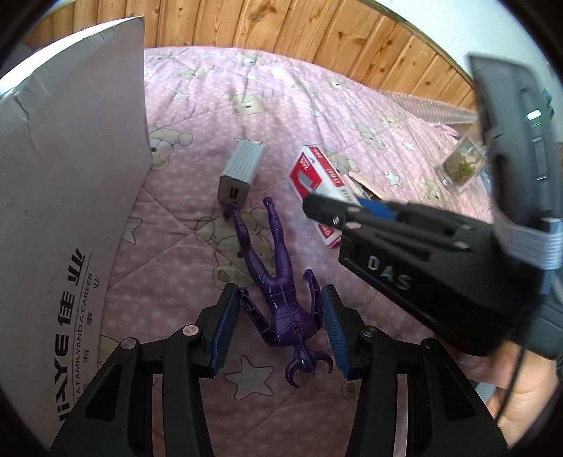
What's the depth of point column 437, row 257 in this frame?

around 0.059m

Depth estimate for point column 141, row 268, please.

around 0.115m

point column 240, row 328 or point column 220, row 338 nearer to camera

point column 220, row 338

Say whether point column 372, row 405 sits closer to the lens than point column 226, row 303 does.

yes

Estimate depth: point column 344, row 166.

around 0.214m

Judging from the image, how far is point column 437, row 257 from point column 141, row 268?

around 0.150m

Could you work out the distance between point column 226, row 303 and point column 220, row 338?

around 0.022m

